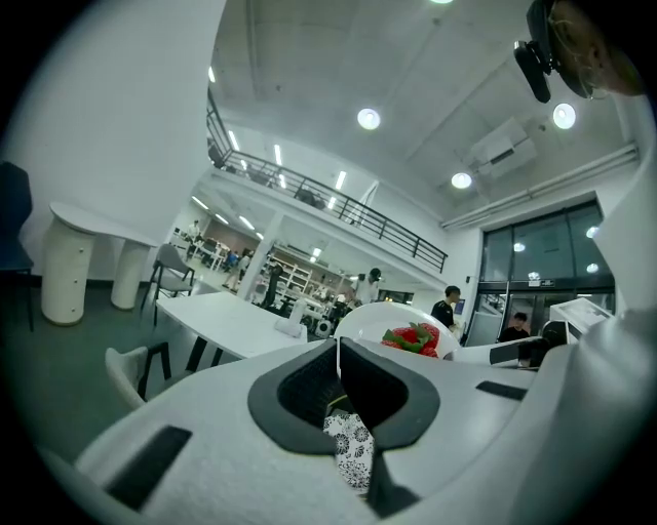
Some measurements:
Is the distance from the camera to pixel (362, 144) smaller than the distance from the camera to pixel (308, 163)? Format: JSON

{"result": true}

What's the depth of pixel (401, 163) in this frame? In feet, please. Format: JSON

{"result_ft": 14.6}

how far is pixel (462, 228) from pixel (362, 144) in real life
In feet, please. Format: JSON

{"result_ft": 14.5}

